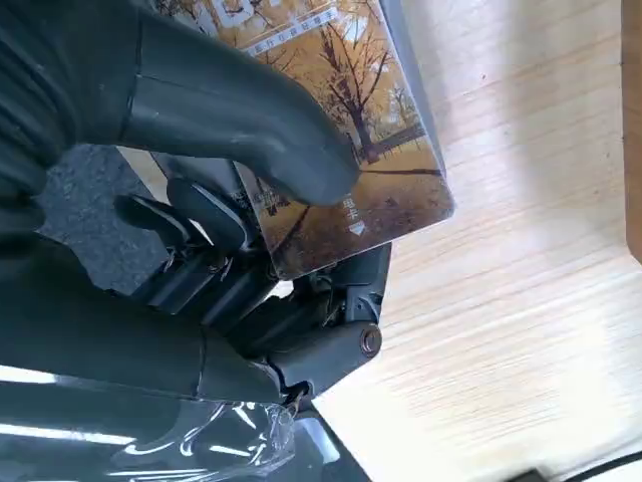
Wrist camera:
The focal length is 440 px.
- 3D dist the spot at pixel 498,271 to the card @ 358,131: 13.5 centimeters
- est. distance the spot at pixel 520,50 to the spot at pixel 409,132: 7.3 centimeters
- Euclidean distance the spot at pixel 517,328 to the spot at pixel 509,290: 3.3 centimeters
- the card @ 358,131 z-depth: 11.8 centimeters
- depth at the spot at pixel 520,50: 15.4 centimeters
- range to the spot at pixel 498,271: 21.7 centimeters
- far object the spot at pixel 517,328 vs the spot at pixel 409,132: The spot at pixel 517,328
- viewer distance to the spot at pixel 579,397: 29.1 centimeters
